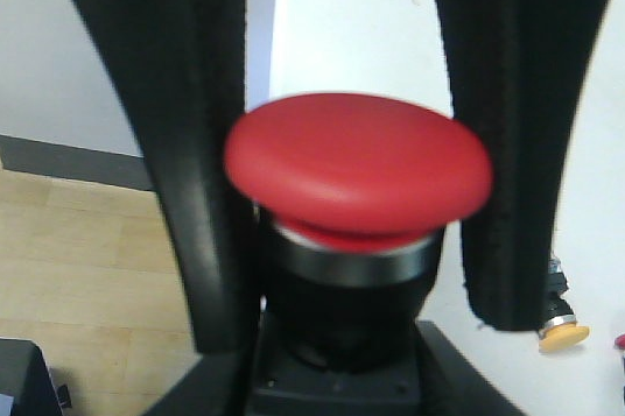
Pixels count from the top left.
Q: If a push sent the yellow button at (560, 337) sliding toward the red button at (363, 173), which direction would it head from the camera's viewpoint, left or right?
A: left
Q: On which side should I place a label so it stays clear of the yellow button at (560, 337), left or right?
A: left
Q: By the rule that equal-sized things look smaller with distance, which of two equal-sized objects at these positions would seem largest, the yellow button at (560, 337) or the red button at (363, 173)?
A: the red button
